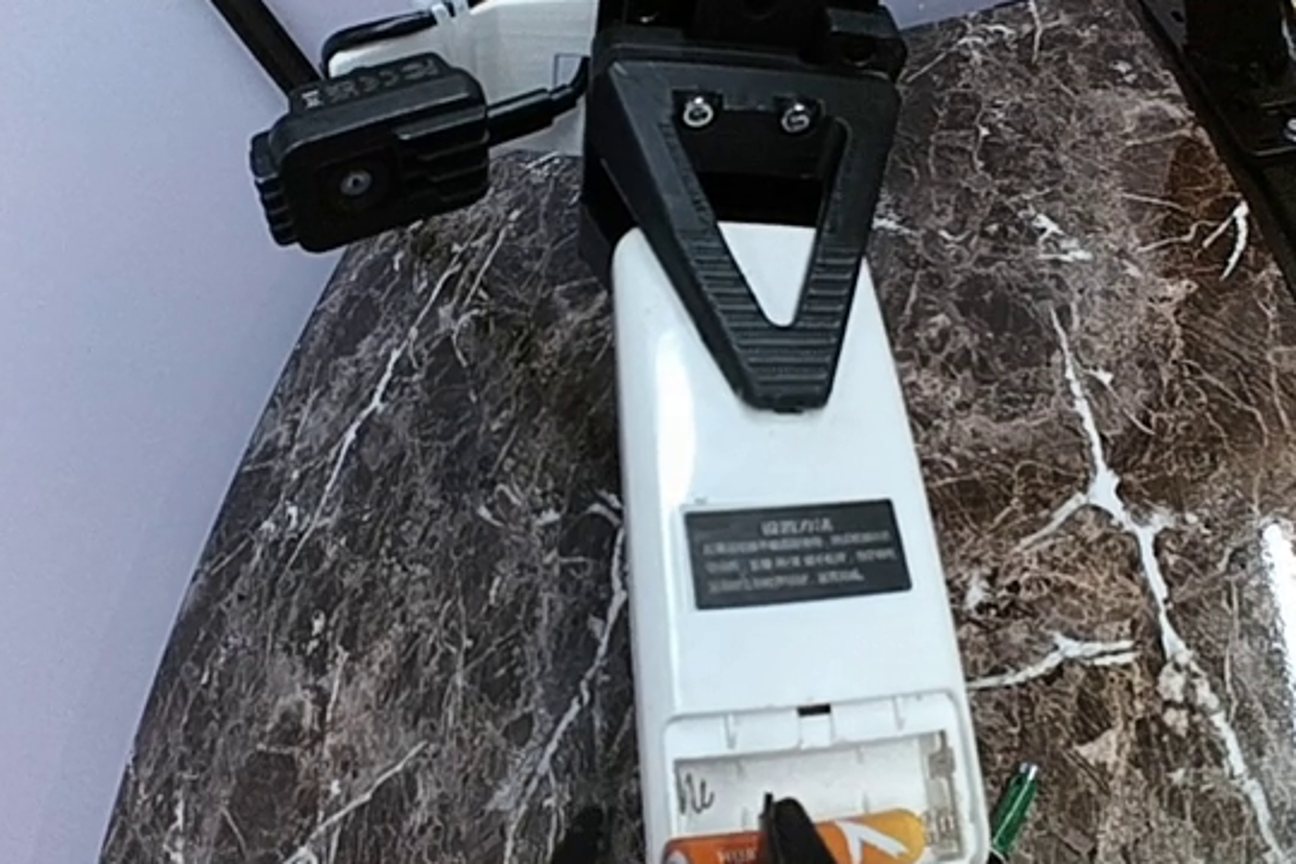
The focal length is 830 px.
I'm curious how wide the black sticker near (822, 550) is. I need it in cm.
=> 1.6
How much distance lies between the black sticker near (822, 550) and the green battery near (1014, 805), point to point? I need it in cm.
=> 17.9
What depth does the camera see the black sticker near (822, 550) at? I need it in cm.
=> 13.1
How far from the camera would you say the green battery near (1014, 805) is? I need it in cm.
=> 23.7
